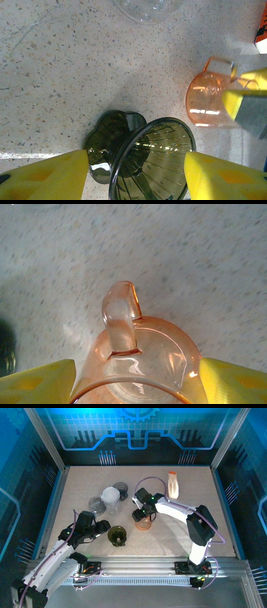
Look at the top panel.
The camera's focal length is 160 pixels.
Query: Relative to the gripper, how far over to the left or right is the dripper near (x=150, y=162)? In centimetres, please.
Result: 1.8 cm to the right.
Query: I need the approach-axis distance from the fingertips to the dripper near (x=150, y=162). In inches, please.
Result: 3.0 in.
